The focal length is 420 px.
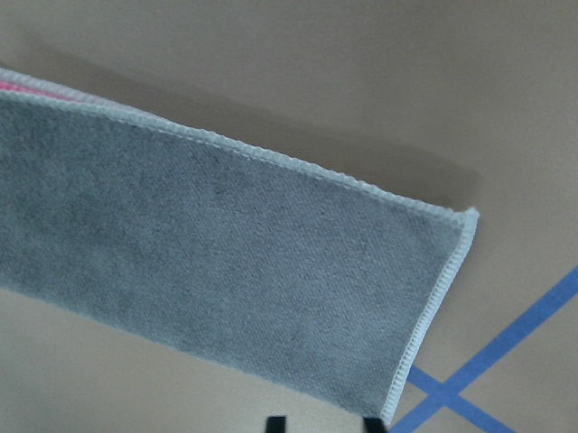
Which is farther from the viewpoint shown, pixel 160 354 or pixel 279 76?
pixel 160 354

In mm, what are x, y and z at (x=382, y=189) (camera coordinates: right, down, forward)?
(41, -11, 185)

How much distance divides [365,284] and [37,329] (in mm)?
203

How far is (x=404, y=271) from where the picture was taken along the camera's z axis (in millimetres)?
185

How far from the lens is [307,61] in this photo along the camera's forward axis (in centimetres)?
17.1

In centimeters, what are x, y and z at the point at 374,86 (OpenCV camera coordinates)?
(3.5, -5.3, 17.0)

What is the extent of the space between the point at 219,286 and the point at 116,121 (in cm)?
9.0

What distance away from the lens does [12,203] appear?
0.685ft

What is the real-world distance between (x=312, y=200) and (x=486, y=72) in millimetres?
85

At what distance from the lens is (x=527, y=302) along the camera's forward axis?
19.0 cm

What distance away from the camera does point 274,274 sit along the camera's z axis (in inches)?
7.78

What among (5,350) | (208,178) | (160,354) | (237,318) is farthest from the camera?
(5,350)

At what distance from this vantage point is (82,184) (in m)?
0.20

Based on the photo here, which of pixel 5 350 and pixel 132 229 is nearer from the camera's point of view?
pixel 132 229

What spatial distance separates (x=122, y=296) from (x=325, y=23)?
6.50 inches

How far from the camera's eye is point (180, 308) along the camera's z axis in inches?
8.45

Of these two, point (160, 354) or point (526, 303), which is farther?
point (160, 354)

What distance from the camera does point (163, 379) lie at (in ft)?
0.82

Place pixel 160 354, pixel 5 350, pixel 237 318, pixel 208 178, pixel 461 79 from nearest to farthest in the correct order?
pixel 461 79 → pixel 208 178 → pixel 237 318 → pixel 160 354 → pixel 5 350

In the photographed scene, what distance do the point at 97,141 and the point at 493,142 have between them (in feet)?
0.56

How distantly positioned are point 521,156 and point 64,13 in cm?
20.3

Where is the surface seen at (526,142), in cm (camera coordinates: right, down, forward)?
(9.6, -2.9, 16.8)

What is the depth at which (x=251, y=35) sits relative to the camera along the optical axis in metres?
0.17
